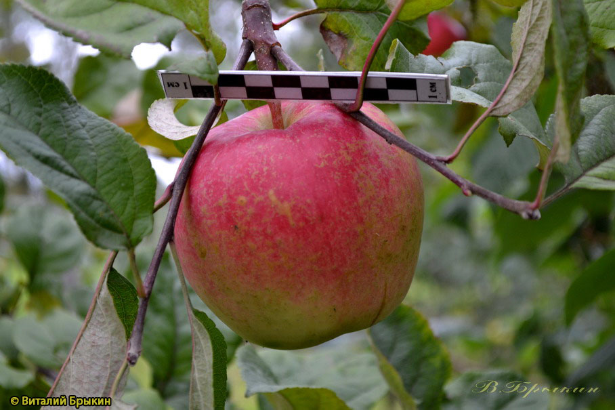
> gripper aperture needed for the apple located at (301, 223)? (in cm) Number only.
8.8
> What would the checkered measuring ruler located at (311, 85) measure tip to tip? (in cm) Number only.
9.8
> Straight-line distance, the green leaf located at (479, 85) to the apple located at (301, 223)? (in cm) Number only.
8.7
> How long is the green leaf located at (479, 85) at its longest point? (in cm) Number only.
6.9
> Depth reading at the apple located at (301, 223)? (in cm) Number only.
30.0
